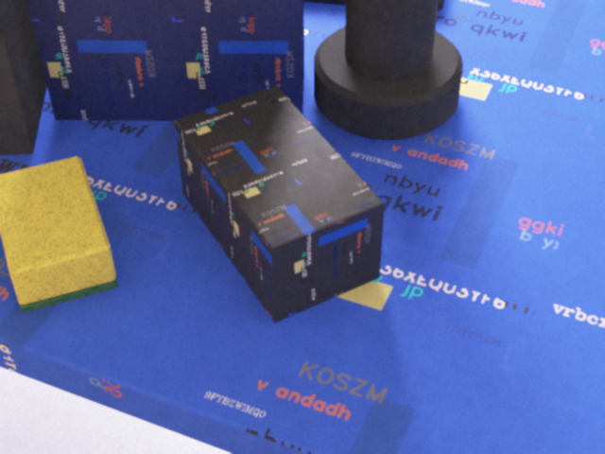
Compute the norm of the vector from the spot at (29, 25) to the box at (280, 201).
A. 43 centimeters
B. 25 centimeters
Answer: B
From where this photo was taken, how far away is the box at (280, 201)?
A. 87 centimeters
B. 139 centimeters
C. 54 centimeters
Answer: C
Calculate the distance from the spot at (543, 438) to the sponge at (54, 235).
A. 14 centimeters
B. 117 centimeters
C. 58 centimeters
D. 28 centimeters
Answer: D
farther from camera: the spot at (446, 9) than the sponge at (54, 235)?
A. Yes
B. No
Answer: A
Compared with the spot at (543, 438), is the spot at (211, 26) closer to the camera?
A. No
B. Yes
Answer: A
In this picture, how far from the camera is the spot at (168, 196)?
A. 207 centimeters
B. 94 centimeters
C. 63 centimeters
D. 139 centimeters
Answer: C
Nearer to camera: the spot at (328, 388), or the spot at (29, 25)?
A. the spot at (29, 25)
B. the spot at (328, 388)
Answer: B
